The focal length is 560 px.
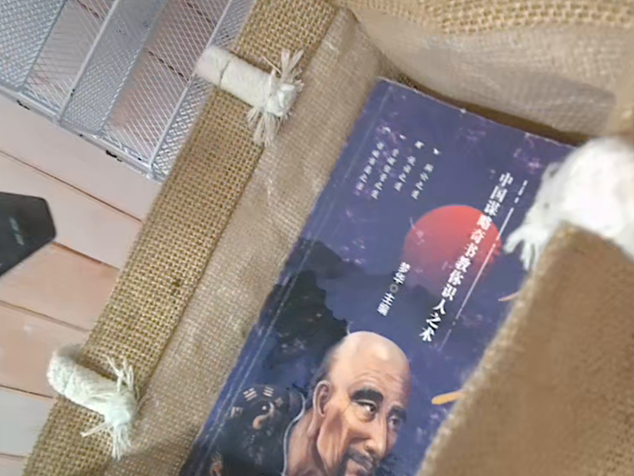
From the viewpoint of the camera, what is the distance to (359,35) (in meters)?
0.225

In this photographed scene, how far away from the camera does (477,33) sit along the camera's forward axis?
0.462 feet

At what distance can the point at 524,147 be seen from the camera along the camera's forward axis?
17.5 centimetres

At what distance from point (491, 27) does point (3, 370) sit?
0.552 meters

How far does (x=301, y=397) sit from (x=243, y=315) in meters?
0.046

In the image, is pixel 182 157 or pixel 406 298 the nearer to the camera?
pixel 406 298

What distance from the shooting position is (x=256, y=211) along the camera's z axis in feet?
0.774

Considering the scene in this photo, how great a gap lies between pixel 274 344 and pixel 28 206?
3.94 inches

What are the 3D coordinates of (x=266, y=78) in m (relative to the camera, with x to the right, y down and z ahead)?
(-0.018, -0.056, 0.221)

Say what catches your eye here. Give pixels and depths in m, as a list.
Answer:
- portrait cover [372, 303]: 0.202 m

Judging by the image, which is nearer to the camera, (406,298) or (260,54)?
(406,298)

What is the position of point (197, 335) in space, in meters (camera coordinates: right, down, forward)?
(-0.049, 0.039, 0.240)

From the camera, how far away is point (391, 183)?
21.2cm

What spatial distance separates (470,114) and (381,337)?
0.079 m

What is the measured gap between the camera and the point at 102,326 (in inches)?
9.18

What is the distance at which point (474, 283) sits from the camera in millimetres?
175

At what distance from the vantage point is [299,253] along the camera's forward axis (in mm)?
232
